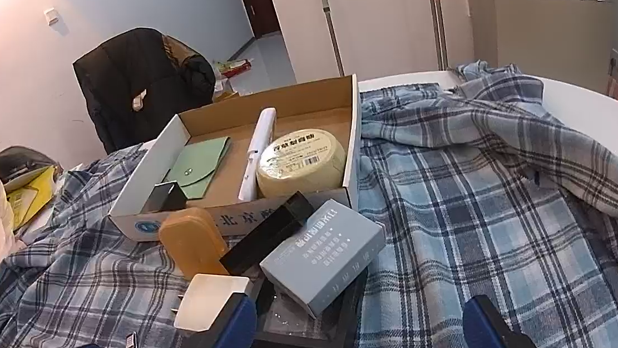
Prompt: Hey, which is nearer the camera, the plaid cloth at (x=492, y=199) or the cardboard box at (x=322, y=103)?
Response: The plaid cloth.

Prompt: Give me the range from the camera to the grey box at (x=337, y=244). A rough figure will do. Don't use digits.
Response: Eight inches.

Prompt: Planning a pinch grasp: is the grey box at (x=337, y=244) narrower than the 2.7 inches finger gap? Yes or no?
Response: Yes.

